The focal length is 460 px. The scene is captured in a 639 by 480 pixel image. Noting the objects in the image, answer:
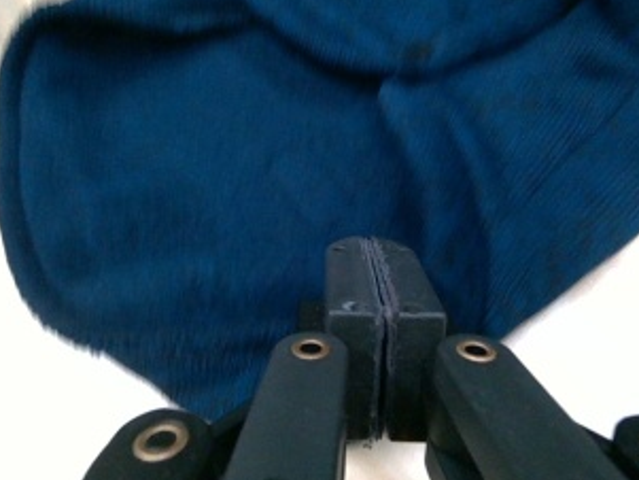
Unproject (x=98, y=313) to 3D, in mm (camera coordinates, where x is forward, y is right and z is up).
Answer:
(146, -70, -23)

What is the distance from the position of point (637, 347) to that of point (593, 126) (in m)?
0.078

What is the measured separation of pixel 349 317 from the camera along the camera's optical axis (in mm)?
79

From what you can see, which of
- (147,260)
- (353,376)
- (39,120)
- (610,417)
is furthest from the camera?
(39,120)

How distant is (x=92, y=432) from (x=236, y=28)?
163 mm

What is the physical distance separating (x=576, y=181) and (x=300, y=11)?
4.96 inches

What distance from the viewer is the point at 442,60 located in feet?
0.590

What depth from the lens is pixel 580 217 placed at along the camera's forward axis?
5.55 inches

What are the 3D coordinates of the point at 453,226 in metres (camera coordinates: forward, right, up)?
(0.149, 0.043, 0.004)

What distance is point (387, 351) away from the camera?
81 millimetres

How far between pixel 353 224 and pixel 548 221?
0.062m

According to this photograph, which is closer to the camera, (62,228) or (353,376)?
(353,376)

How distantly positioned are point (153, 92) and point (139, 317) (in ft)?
0.326

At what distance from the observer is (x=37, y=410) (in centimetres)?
14.1

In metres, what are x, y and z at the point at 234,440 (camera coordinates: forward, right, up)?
(0.066, -0.012, -0.029)

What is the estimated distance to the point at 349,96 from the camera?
185mm

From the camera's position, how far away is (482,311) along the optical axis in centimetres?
12.8

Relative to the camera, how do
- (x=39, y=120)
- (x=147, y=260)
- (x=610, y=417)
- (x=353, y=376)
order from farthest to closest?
(x=39, y=120)
(x=147, y=260)
(x=610, y=417)
(x=353, y=376)

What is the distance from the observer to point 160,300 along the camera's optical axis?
0.144 metres

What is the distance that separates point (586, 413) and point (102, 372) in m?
0.141

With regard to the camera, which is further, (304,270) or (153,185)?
(153,185)

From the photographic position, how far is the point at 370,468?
0.342 feet
